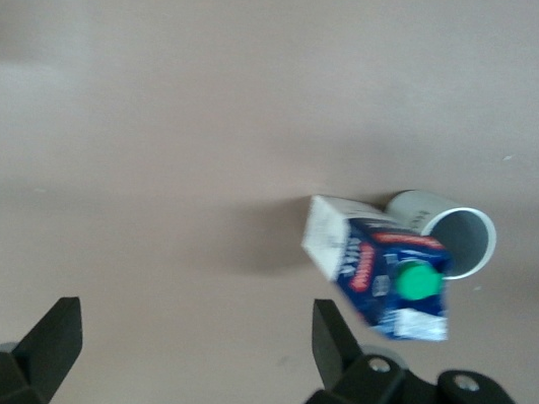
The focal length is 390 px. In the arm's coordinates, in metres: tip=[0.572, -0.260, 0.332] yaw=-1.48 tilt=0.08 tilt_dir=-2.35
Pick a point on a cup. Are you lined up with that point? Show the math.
Cup: pixel (465, 230)
Spot straight below the gripper: (199, 183)
Offset right in the picture ≈ 0.314 m
Offset up in the picture ≈ -0.058 m
Picture right, in the arm's axes = (cos(yaw), sin(yaw)) = (cos(-1.48), sin(-1.48)) = (0.091, -0.996)
Picture up, in the arm's axes = (-sin(yaw), cos(yaw)) = (0.996, 0.091)
Move = offset right × picture right + offset up × picture up = 0.314 × (0.091, -0.996) + (-0.058) × (0.996, 0.091) = (-0.029, -0.318) m
Goal = tip + move = (0.572, -0.260) + (-0.029, -0.318) = (0.543, -0.578) m
Length of the move = √((-0.029)² + (-0.318)²) = 0.319 m
Lined up (within 0.02 m)? 0.319 ≥ 0.02, so no
